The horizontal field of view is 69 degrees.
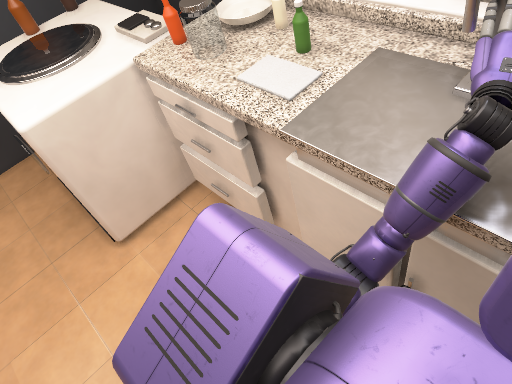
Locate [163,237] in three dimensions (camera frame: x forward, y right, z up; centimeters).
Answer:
(217.5, -54.5, -26.8)

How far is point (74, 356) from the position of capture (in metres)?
1.805

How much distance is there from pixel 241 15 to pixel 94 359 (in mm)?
1795

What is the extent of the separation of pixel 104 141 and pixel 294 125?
110.7 cm

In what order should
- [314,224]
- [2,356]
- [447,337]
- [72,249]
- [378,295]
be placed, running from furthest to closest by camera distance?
[72,249] > [2,356] > [314,224] > [378,295] > [447,337]

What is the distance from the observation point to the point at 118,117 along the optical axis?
1.832 metres

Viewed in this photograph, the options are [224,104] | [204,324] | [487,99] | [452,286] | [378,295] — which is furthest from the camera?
[224,104]

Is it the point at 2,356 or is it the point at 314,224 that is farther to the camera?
the point at 2,356

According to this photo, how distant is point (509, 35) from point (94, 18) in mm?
2185

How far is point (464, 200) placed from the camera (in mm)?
740

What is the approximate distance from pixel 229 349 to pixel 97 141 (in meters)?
1.721

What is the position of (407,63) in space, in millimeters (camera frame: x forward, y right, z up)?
(1249, 513, 435)

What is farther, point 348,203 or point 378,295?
point 348,203

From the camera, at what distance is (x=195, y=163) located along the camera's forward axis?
2071mm

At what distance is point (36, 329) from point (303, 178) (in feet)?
5.501

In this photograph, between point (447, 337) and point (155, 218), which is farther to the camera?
point (155, 218)

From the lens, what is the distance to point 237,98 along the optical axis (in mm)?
1336

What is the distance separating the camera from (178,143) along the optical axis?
85.32 inches

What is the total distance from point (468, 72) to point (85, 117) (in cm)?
155.8

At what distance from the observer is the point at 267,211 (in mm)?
1839

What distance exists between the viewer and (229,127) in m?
1.432

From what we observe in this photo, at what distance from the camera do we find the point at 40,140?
1.626 metres

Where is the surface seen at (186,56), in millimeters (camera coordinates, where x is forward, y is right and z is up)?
(1629, -307, 598)
